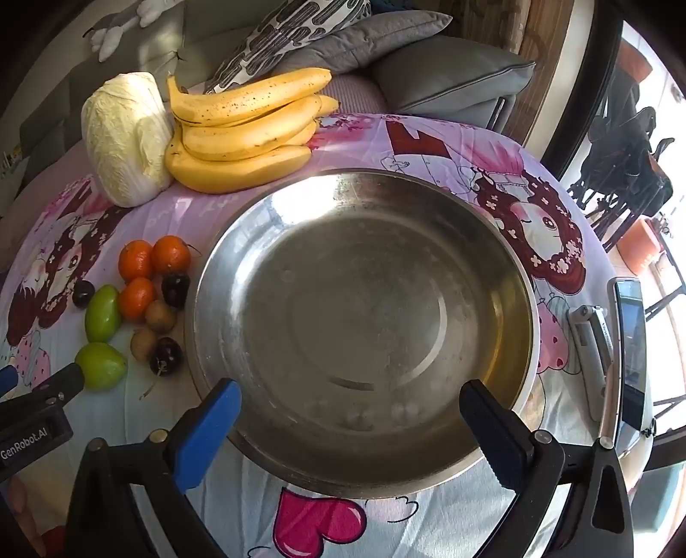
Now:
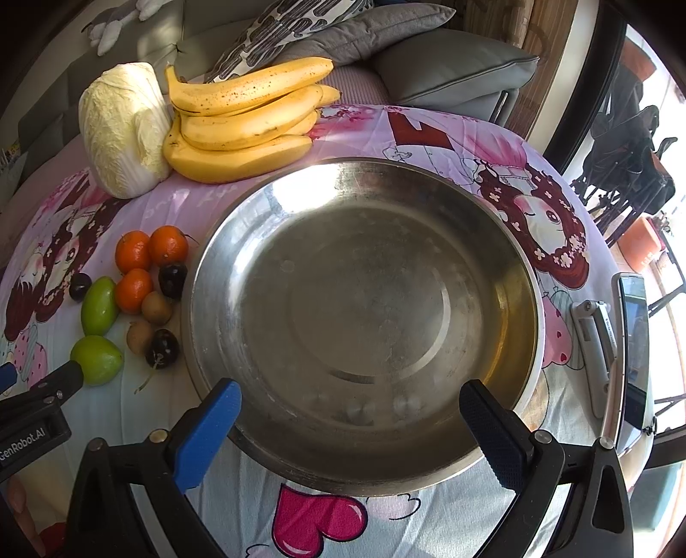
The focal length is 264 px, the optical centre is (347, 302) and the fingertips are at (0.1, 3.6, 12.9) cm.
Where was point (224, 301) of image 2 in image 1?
[226, 310]
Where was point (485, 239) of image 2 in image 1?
[482, 248]
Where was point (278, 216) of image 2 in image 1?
[278, 227]
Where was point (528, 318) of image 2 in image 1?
[524, 325]
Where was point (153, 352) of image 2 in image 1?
[157, 359]
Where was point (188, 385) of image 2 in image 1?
[192, 391]
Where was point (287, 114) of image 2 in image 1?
[286, 125]
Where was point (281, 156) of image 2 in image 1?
[281, 167]
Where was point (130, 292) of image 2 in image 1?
[134, 300]
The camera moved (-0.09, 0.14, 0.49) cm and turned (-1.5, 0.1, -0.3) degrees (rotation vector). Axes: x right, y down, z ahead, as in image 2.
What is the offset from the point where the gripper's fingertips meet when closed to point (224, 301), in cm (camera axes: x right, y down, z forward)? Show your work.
Match in image 1: (226, 310)
Lens distortion: small
Corrected for the turn = (226, 310) rotated by (1.5, -0.1, 0.3) degrees = (225, 302)
Parallax in x = 225 - 224 = 1 px, too small to triangulate
Depth ≈ 16.0 cm
Right of the camera ≈ -8.1 cm
Down from the camera ≈ -0.1 cm
From the fingertips = (right, down, depth) - fingertips = (-8.1, -0.1, 16.0) - (0.1, 3.6, 12.9) = (-8.2, -3.7, 3.1) cm
Between the fingers? no
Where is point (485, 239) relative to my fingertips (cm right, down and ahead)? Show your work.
Match in image 1: (482, 248)
Lens distortion: too large to triangulate
Depth ≈ 18.3 cm
Right of the camera ≈ 10.9 cm
Down from the camera ≈ -5.0 cm
From the fingertips = (right, down, depth) - fingertips = (10.9, -5.0, 18.3) - (0.1, 3.6, 12.9) = (10.8, -8.6, 5.4) cm
Between the fingers? no
